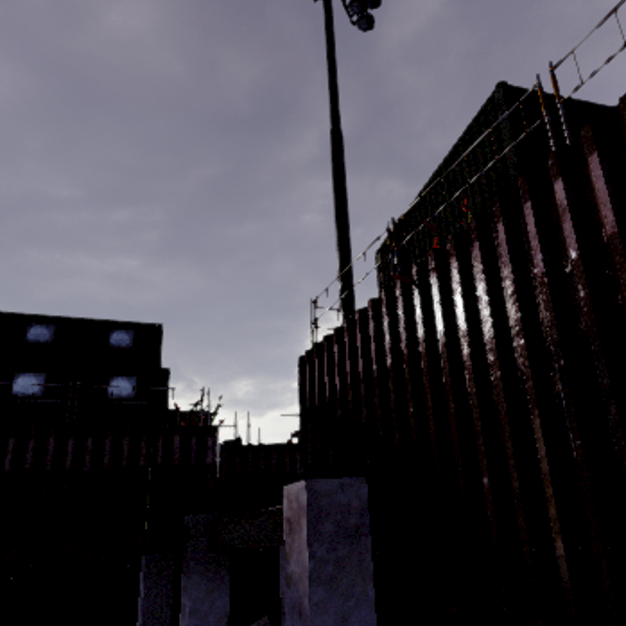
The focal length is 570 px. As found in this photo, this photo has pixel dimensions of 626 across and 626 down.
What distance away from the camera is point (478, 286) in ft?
23.8

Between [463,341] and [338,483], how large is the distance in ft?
9.13

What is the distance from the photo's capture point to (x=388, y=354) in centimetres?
905

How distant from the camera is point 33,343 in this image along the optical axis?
23.7 metres

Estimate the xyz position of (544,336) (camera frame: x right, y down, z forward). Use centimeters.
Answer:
(257, 25, 605)

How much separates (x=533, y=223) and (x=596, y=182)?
92 cm

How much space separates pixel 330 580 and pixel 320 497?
2.21 feet

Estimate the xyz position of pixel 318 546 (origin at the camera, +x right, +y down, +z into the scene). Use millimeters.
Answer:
(87, 2006, 5101)

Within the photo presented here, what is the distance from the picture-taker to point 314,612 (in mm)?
4908

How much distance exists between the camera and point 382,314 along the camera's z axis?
9.63m

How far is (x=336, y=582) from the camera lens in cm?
505

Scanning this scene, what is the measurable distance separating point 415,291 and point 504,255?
2.05 metres

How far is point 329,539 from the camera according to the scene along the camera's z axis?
5.15m

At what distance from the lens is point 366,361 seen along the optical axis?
32.4 feet

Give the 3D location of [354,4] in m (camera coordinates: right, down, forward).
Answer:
(1.29, -9.08, 16.45)

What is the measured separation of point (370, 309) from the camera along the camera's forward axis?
9.79m

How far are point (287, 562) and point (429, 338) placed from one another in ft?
12.3
